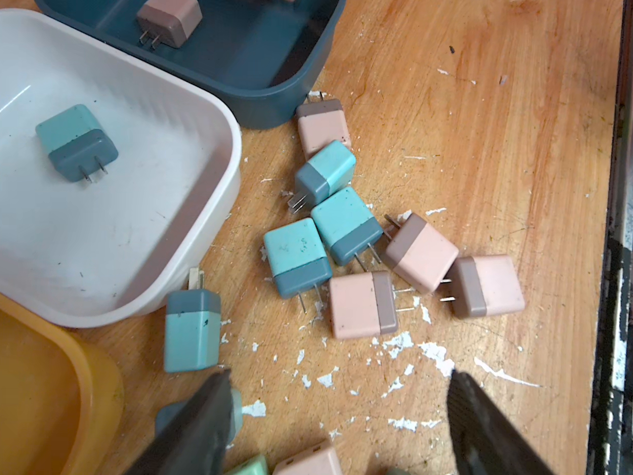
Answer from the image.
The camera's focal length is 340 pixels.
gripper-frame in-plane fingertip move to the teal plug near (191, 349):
8.8 cm to the left, 8.8 cm down
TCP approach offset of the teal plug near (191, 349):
8.6 cm
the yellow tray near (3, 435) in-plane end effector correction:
21.1 cm to the left, 13.9 cm down
